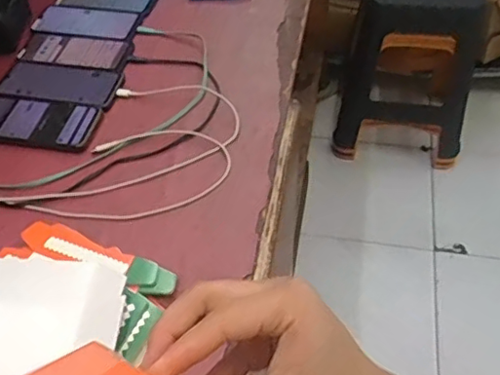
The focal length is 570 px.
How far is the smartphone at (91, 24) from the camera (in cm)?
88.7
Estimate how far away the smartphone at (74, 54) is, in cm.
83.9
